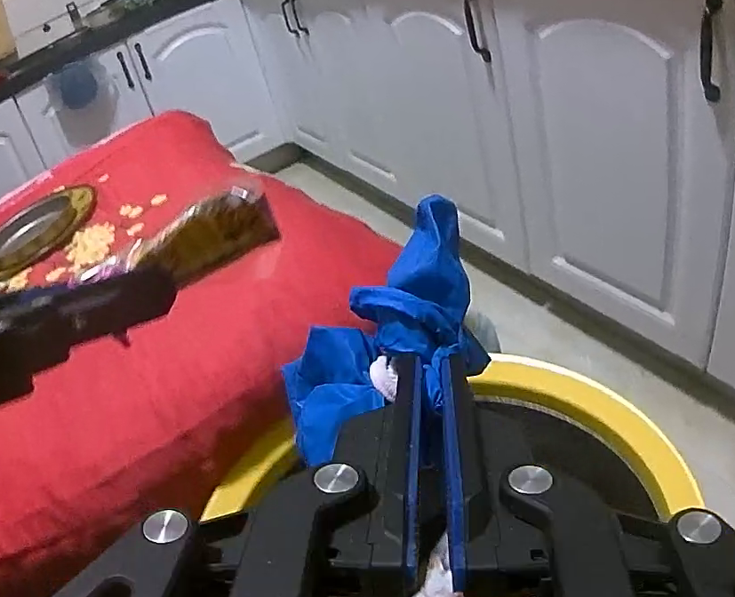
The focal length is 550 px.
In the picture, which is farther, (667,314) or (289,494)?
(667,314)

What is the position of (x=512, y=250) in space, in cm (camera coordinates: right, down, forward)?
(28.0, -9.2, 103.1)

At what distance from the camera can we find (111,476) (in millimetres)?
279

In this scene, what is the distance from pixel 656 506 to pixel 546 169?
66.9cm

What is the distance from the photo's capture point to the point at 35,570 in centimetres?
25.8

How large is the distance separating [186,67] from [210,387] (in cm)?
161.9

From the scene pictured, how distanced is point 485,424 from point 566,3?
666 millimetres

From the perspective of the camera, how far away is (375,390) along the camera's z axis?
136 mm

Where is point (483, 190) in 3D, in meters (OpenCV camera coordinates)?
(0.220, -0.206, 1.015)

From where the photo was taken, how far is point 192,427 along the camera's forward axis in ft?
0.98

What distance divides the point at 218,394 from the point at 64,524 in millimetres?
129

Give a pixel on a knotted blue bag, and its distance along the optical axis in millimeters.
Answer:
(407, 311), 132 millimeters

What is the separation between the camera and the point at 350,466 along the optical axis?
0.09m

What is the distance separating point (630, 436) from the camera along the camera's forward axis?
10.43 inches

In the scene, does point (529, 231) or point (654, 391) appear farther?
point (529, 231)

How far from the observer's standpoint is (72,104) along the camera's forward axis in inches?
57.48

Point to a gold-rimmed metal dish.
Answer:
(30,230)

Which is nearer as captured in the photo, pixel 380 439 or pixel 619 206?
pixel 380 439

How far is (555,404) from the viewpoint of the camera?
0.30 metres
